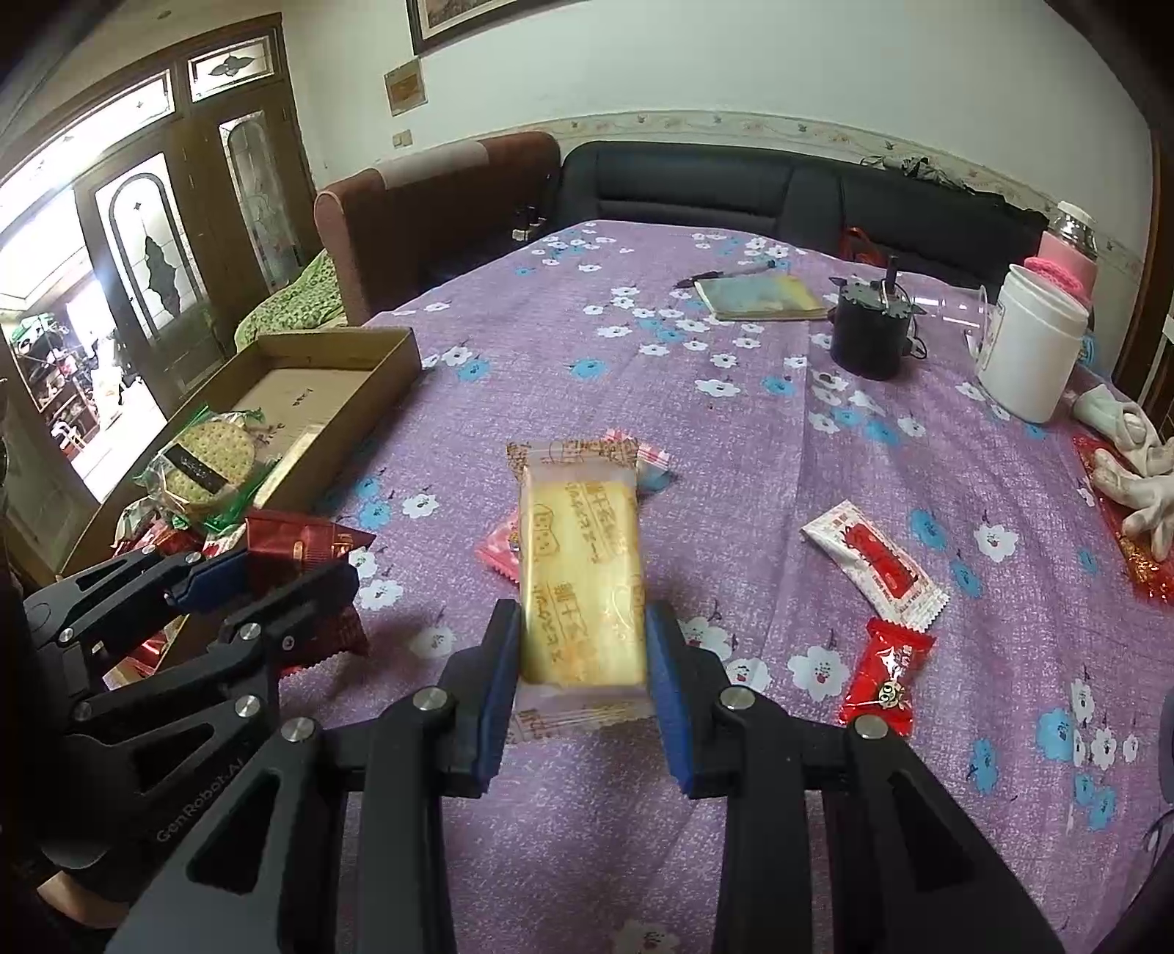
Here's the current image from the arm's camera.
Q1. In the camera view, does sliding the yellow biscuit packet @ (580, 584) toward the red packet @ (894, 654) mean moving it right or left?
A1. right

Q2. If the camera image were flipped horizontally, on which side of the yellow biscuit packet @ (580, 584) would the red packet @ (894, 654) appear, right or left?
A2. left

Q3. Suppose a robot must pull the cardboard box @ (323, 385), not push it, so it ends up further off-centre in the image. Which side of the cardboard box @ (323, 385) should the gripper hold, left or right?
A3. left

